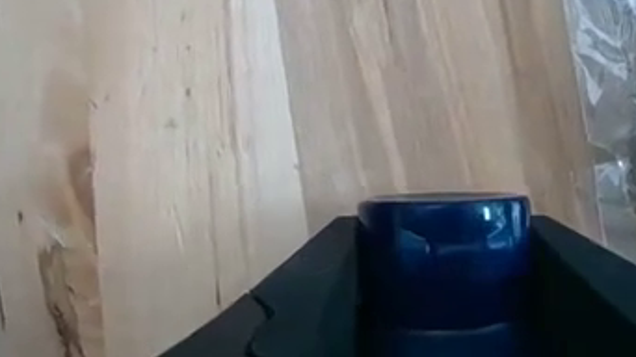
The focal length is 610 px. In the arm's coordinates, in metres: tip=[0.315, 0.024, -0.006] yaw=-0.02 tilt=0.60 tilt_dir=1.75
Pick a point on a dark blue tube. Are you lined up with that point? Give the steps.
Dark blue tube: at (441, 311)
Going straight down, the gripper lands at: (452, 236)
Offset right in the image: about -0.001 m
Offset up in the image: about -0.012 m
Image right, in the arm's axes = (cos(yaw), sin(yaw)) = (cos(-0.02), sin(-0.02)) = (1.000, -0.020)
Image up, in the arm's axes = (-sin(yaw), cos(yaw)) = (0.020, 1.000)
Move = offset right * image right + offset up * image up = -0.001 * (1.000, -0.020) + (-0.012) * (0.020, 1.000) = (-0.001, -0.012) m
Target = tip + move = (0.315, 0.024) + (-0.001, -0.012) = (0.314, 0.012) m
Length of the move = sqrt((-0.001)^2 + (-0.012)^2) = 0.012 m
Lined up (within 0.02 m)? 0.012 < 0.02, so yes
